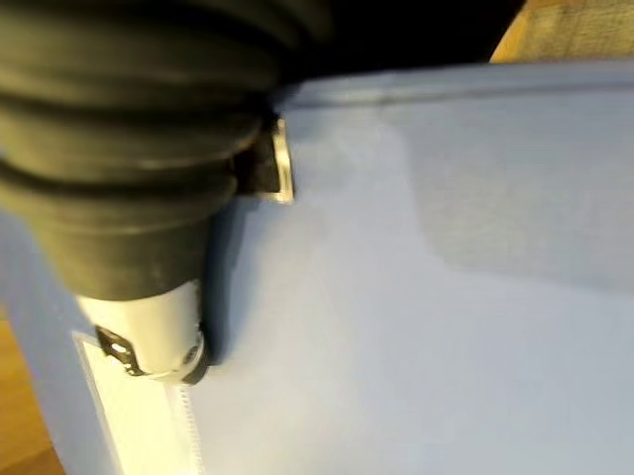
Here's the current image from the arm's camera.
[request] 0.04m — is the spot at pixel [218, 198] closer than that to the camera? Return JSON.
[reply] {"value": false}
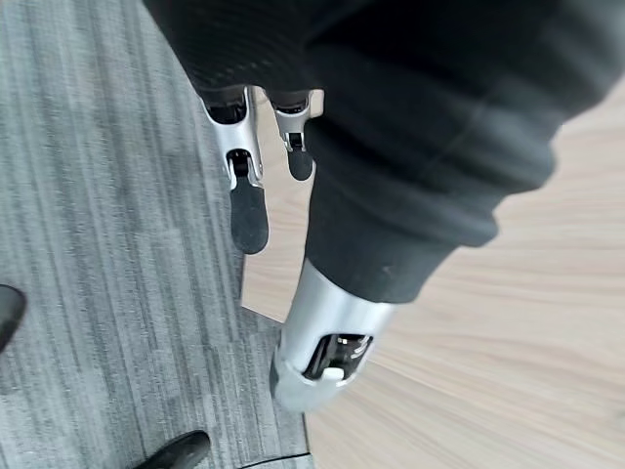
[request] 0.8m — is the spot at pixel [105, 415] closer than that to the camera? Return JSON.
[reply] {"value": true}
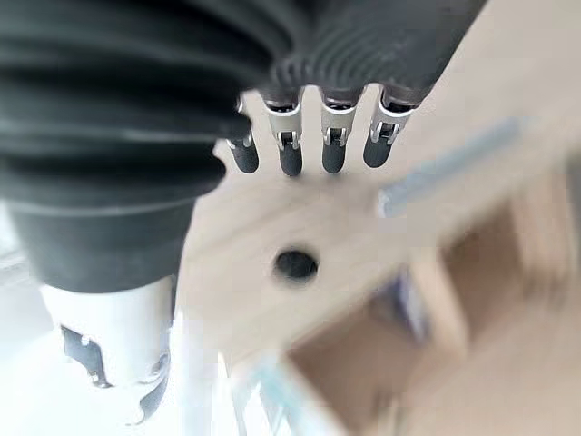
[request] 0.03m — is the spot at pixel [361, 62] closer than that to the camera? Return JSON.
[reply] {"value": false}
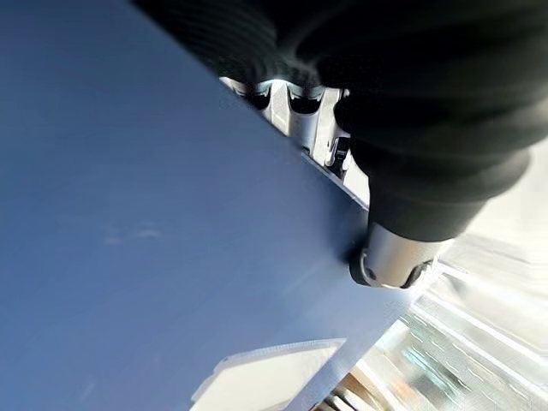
[request] 0.04m — is the spot at pixel [291, 56] closer than that to the camera? Return JSON.
[reply] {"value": false}
